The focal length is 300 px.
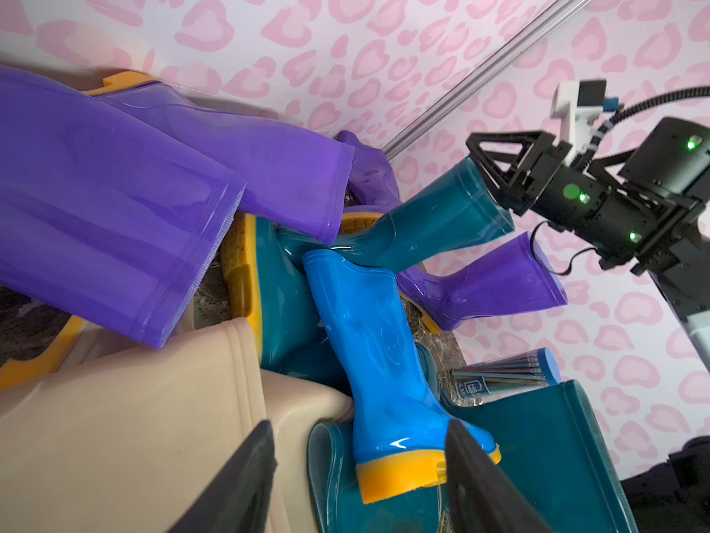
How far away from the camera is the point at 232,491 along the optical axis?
66 millimetres

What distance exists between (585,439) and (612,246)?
21.2 cm

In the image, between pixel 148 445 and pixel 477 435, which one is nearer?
pixel 148 445

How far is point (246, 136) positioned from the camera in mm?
336

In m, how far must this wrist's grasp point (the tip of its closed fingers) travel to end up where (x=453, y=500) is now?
0.032

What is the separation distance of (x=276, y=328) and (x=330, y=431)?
4.56 inches

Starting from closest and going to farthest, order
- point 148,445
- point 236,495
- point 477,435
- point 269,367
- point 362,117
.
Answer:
point 236,495
point 148,445
point 269,367
point 477,435
point 362,117

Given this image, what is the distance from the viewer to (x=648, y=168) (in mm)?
282

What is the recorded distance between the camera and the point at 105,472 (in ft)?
0.556

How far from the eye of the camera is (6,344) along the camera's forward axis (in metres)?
0.233

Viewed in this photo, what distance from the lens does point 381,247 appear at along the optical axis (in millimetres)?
438

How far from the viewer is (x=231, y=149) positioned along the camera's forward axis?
32.0cm

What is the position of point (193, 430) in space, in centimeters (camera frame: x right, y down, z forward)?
(-10.8, 10.3, 20.2)

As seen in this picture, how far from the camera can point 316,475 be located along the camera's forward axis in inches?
10.68

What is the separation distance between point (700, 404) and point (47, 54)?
1129mm

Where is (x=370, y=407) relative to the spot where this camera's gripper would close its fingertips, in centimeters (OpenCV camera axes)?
(1.4, 8.0, 20.1)

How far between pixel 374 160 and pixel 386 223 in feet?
1.119

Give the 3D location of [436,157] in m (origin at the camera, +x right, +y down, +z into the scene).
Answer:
(0.217, -0.272, 0.791)

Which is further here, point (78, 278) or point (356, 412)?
point (356, 412)

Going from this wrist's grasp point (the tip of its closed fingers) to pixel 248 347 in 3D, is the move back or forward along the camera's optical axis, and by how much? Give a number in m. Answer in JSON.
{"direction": "forward", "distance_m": 0.143}

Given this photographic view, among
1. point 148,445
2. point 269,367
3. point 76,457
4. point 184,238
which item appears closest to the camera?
point 76,457

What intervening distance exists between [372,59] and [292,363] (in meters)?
0.475

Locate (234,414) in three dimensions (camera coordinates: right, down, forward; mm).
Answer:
(-88, 100, 218)

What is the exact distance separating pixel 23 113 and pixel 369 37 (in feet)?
1.399

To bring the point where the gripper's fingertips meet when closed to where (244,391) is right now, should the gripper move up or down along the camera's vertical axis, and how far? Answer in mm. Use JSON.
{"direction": "down", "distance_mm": 38}

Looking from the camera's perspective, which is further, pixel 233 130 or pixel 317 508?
pixel 233 130

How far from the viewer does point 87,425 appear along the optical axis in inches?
6.75
